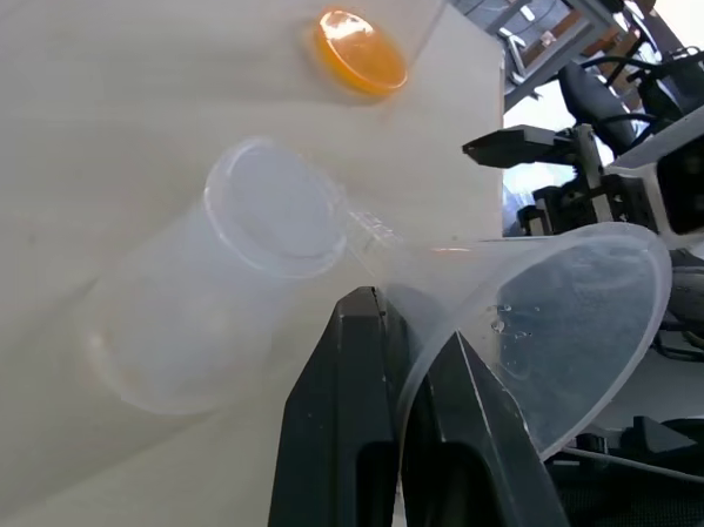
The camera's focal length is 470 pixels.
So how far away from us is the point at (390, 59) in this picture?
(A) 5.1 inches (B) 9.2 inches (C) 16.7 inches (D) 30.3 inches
C

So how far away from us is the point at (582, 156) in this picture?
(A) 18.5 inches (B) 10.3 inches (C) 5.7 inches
B

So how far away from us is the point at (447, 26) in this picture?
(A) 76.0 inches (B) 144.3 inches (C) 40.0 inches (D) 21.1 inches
D

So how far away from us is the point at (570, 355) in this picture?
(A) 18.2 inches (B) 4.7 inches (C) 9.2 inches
B

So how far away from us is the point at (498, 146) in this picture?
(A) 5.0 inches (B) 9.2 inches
B

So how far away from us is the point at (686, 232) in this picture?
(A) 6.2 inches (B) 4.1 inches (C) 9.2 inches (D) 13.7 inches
C

